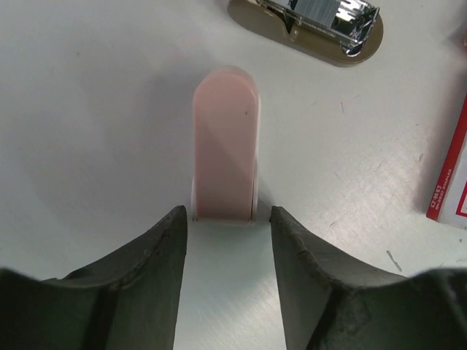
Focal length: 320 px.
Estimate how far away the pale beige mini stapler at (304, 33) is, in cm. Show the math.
Physical size ≈ 5.4 cm
Edges: (256, 33), (382, 33)
Size in the image = 382 - 256 = 126 px
Distance from the camera = focal length * physical size / size in the image = 320 * 5.4 / 126 = 13.7 cm
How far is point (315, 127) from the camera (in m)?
0.147
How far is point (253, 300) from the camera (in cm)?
15.9
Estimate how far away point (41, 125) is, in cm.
15.1
